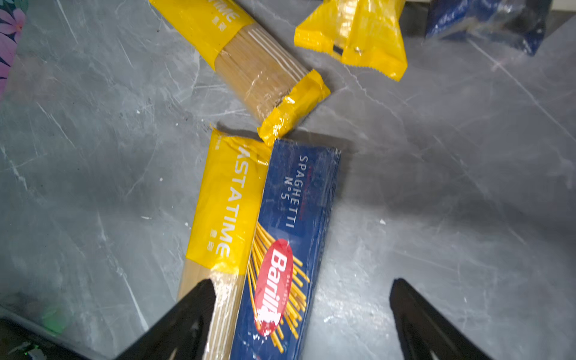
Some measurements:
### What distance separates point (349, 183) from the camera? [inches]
Approximately 9.0 in

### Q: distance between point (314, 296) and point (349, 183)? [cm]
Approximately 12.4 cm

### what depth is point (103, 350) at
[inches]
Approximately 10.3 in

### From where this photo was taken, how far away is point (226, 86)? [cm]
Approximately 27.1 cm

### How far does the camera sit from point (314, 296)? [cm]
Approximately 22.2 cm

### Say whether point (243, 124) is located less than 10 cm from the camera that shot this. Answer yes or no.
No

